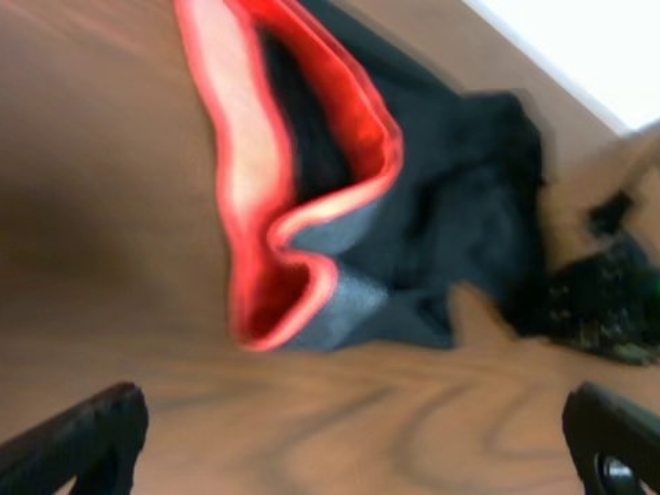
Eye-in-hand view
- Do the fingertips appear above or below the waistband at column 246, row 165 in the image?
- The fingertips appear below the waistband at column 246, row 165 in the image.
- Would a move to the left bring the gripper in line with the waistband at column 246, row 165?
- Yes
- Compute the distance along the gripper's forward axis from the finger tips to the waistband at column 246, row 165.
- Looks like 19.7 cm.
